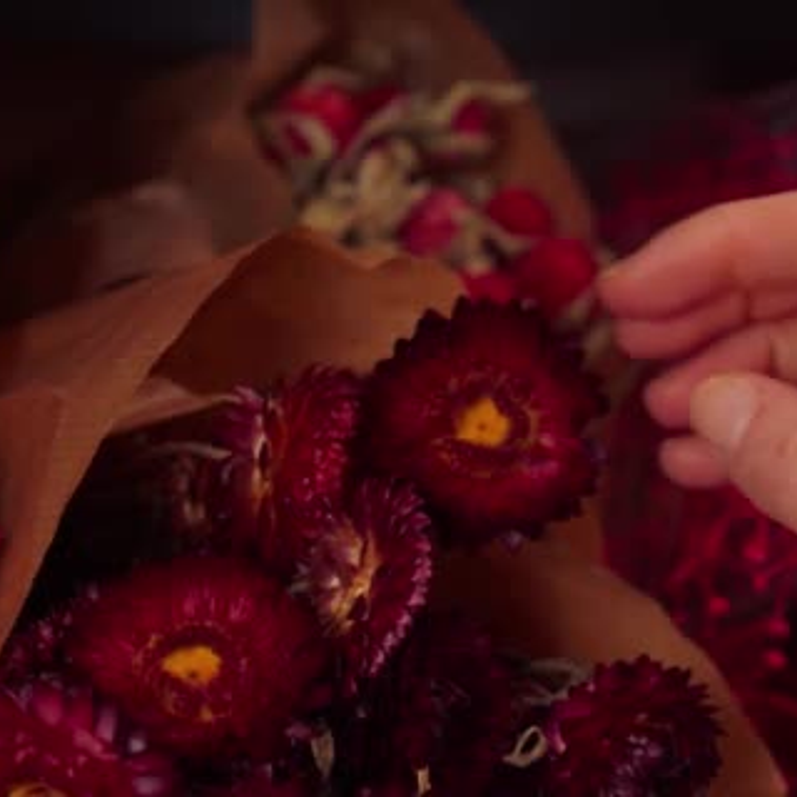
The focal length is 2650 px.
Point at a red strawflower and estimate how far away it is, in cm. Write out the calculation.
Location: (202, 653)
Edge pixels: (75, 621), (315, 683)
Size in pixels = √((315 − 75)² + (683 − 621)²) = 248 px
Real size ≈ 5.0 cm
Depth = focal length × real size ÷ size in pixels = 2650 × 5.0 ÷ 248 = 53.4 cm
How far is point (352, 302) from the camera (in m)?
0.620
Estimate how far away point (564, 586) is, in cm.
62.5
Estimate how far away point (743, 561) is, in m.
0.711
